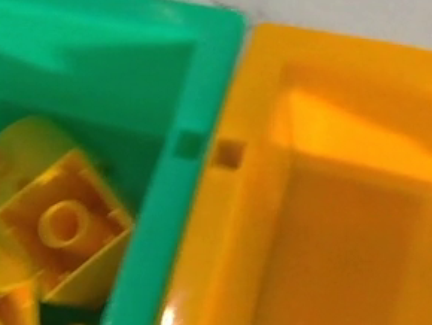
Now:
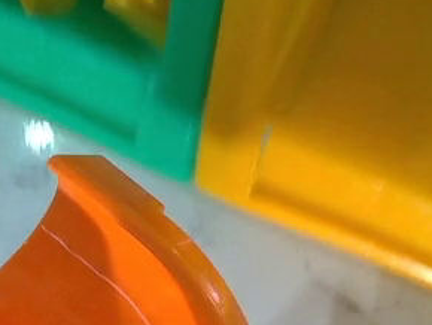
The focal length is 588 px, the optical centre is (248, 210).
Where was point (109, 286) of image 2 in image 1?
out of view
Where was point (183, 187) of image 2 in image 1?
out of view
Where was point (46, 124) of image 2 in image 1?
out of view
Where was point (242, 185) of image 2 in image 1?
out of view
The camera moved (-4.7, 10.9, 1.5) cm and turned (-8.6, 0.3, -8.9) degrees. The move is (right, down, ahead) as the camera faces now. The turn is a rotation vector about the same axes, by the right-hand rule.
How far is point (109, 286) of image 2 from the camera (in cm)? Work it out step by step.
Match in image 1: out of view, so can't triangulate
Depth by eye ≈ 10.6 cm
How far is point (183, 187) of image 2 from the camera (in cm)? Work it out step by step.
Match in image 1: out of view, so can't triangulate
Depth by eye ≈ 18.3 cm
